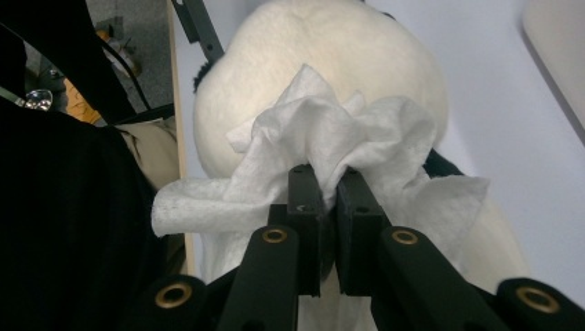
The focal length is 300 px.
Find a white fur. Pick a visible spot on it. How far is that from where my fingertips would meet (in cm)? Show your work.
Where the fingertips would meet: pixel (316, 183), depth: about 11.2 cm
White fur: pixel (335, 36), depth: about 15.9 cm
Forward = object depth - fingertip depth = 15.9 - 11.2 = 4.7 cm
Right of the fingertips: about 1.4 cm
Down from the fingertips: about -7.5 cm
Straight-line distance = sqrt(forward^2 + right^2 + down^2) = sqrt(4.7^2 + 1.4^2 + (-7.5)^2) = 9.0 cm
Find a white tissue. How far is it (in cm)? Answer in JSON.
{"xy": [374, 138], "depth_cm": 10.4}
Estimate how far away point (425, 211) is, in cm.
10.1
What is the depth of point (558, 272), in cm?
19.8
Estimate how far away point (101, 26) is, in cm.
125.6
